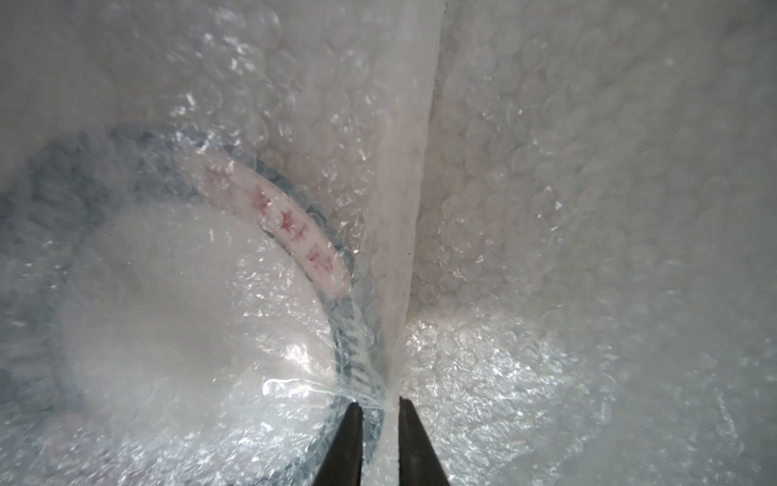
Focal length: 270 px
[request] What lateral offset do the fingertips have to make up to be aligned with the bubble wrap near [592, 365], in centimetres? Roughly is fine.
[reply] Right: 10 centimetres
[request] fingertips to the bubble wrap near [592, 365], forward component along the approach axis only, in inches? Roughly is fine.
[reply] About 1 inch
